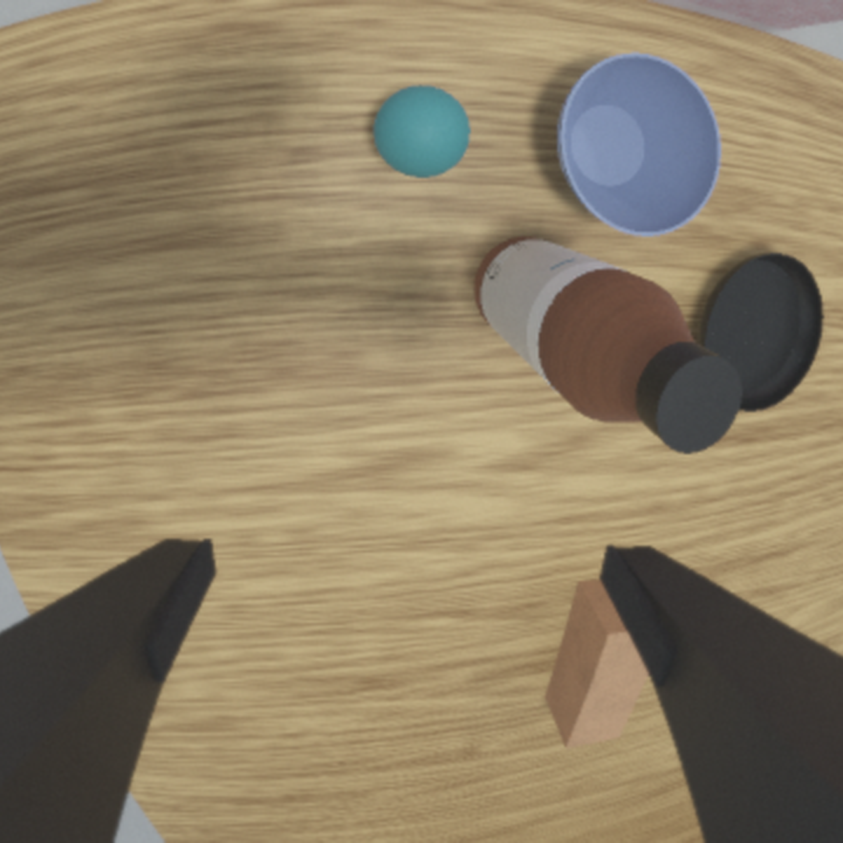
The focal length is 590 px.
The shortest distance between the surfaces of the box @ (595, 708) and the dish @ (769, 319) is 140 mm.
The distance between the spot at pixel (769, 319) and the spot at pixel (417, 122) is 252 mm.
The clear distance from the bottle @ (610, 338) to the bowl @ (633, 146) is 19 mm.
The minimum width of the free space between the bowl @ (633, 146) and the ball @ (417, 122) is 39 mm.
